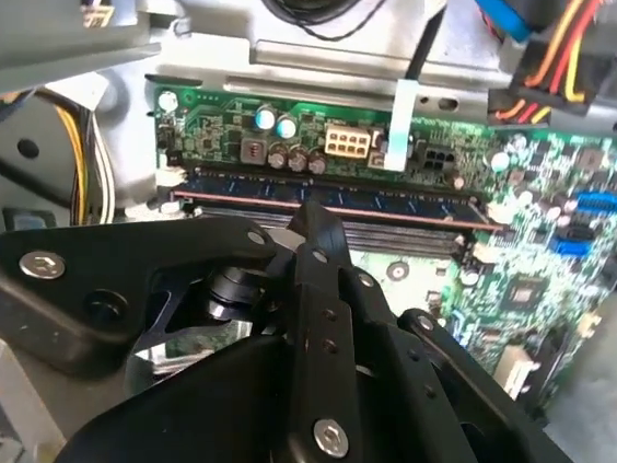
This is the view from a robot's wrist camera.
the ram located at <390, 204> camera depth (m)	0.184
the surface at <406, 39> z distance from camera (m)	0.192
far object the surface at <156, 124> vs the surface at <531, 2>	surface at <156, 124>
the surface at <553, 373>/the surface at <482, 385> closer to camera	surface at <482, 385>
